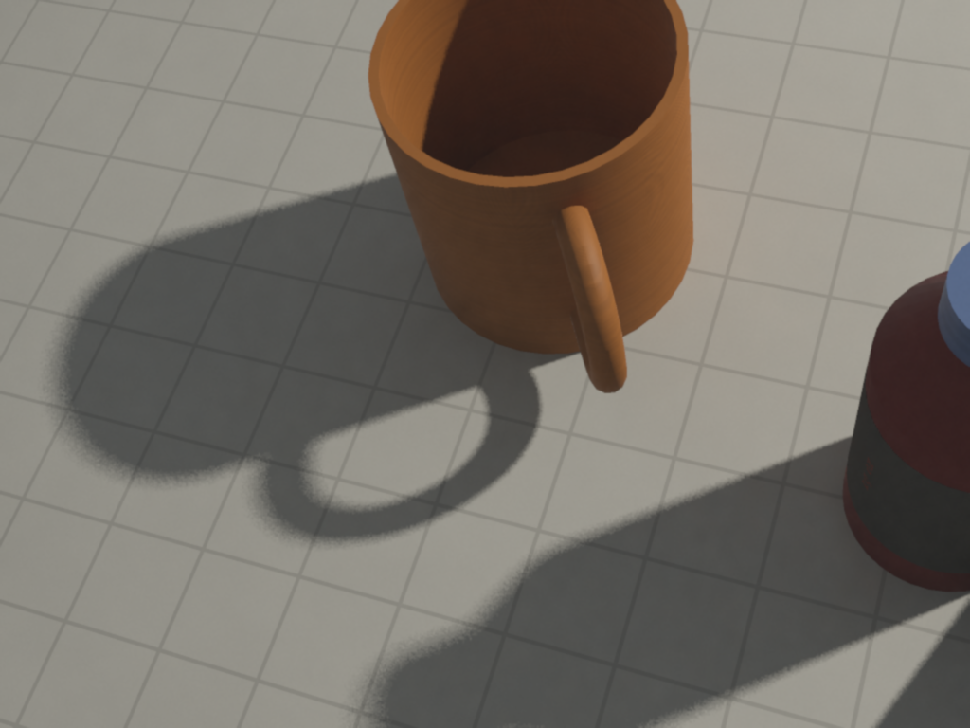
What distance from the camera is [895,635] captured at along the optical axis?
36.0 centimetres

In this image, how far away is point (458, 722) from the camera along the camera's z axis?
367 millimetres

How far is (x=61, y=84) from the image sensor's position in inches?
19.78

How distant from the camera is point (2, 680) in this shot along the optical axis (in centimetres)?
39.3

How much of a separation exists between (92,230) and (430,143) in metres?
0.13

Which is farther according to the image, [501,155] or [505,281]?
[501,155]

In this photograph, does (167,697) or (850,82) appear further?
(850,82)

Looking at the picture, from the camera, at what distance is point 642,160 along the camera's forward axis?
13.71 inches

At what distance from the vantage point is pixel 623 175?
13.68 inches

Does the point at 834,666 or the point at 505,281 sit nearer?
the point at 834,666

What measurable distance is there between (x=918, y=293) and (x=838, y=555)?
93mm

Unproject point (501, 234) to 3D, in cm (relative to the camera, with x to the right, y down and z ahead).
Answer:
(0.4, -3.5, 36.1)

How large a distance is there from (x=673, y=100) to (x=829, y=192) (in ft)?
0.34

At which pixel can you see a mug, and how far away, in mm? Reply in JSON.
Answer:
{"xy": [537, 121], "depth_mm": 447}

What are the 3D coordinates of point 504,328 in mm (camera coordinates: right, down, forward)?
(6, -11, 409)

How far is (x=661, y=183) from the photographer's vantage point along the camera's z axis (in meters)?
0.36

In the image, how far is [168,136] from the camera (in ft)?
1.58

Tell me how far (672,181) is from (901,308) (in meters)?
0.08
